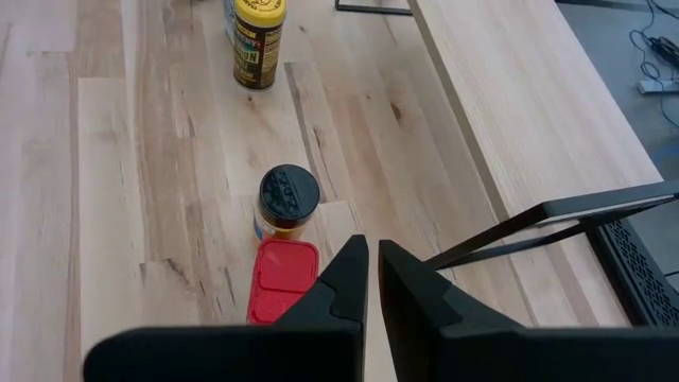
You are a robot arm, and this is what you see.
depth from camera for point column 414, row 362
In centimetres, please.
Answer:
about 7.0 centimetres
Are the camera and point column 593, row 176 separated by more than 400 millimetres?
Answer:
no
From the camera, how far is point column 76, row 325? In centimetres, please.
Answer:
about 27.7 centimetres
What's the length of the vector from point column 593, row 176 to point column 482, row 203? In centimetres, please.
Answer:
about 15.1 centimetres
